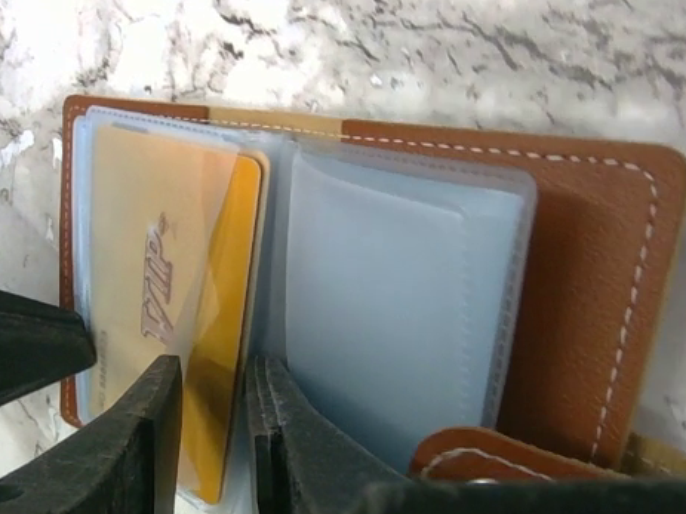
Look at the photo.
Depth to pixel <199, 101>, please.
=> The distance from the camera to pixel <199, 101> comes out to 15.9 centimeters.
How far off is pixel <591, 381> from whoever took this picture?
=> Judging by eye, pixel <591, 381> is 10.4 centimeters from the camera.
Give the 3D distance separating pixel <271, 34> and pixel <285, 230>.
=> In the real scene, pixel <271, 34> and pixel <285, 230> are separated by 4.7 centimeters, point to point.
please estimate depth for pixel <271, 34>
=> In camera coordinates, pixel <271, 34> has a depth of 14.5 centimeters.
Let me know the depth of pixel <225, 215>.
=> Looking through the camera, pixel <225, 215> is about 13.4 centimeters away.
